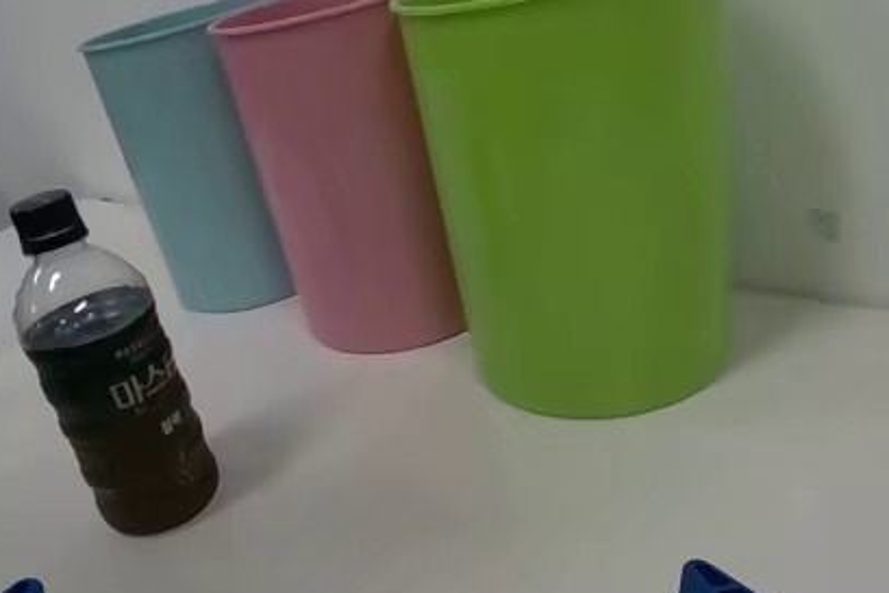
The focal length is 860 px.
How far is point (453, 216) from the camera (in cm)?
46.0
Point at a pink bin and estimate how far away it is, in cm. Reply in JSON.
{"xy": [351, 161], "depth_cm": 51.4}
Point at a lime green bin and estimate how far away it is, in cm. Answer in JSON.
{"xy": [585, 174], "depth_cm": 39.6}
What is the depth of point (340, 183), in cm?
52.3
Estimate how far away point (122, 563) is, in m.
0.45
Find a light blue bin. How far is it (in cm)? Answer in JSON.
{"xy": [192, 157], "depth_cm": 63.3}
